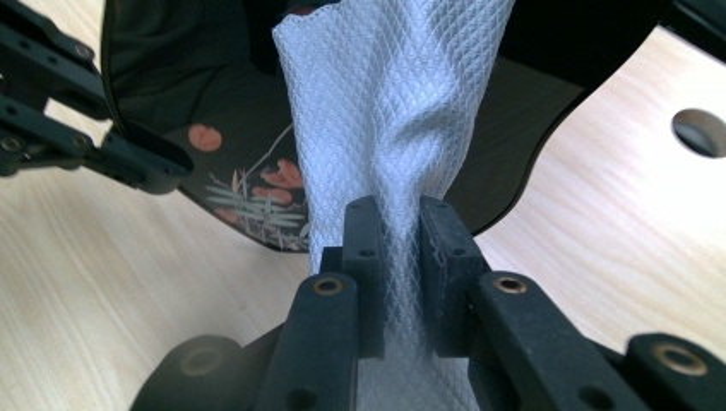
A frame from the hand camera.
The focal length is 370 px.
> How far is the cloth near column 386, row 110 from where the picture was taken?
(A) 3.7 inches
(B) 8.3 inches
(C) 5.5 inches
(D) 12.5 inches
(A)
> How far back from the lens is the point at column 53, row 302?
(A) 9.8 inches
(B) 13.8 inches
(A)
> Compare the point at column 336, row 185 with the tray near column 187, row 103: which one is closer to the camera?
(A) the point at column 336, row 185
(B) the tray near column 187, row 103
(A)
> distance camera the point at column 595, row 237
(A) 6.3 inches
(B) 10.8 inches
(B)
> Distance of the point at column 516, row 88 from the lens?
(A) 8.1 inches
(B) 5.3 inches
(B)
